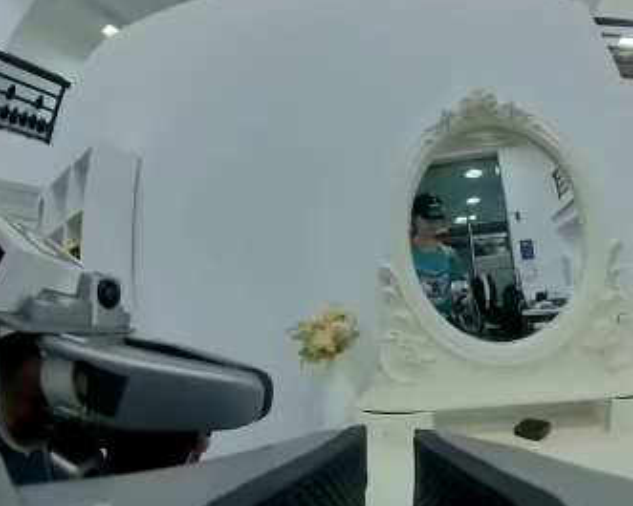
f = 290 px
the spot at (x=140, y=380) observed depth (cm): 10.7
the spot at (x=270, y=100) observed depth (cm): 105.1
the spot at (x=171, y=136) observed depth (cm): 133.9
